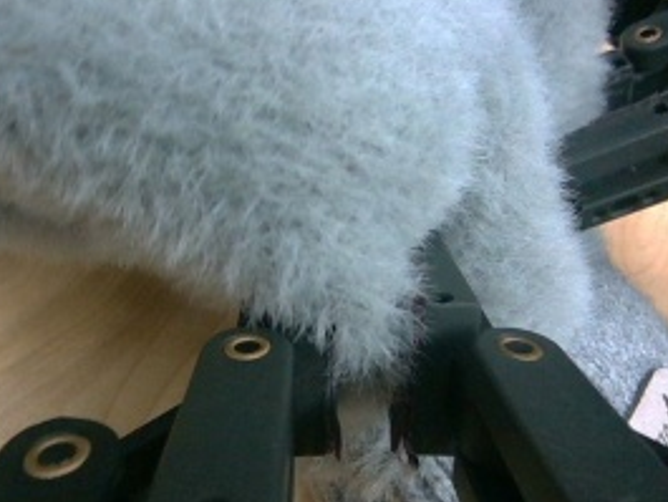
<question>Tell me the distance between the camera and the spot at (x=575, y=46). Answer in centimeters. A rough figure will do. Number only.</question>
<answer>13</answer>
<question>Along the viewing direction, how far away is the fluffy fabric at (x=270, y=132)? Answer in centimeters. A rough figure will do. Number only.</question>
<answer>8</answer>
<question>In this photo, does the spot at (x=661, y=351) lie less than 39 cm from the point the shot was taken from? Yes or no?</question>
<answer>Yes.</answer>
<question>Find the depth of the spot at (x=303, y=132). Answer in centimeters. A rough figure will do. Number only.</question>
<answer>8</answer>
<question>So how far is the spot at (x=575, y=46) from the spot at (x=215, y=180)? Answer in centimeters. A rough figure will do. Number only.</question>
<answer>9</answer>
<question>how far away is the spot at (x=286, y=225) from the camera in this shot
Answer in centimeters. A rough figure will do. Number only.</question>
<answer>8</answer>
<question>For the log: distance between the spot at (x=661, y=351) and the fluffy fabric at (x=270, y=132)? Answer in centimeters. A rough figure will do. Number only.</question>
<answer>23</answer>
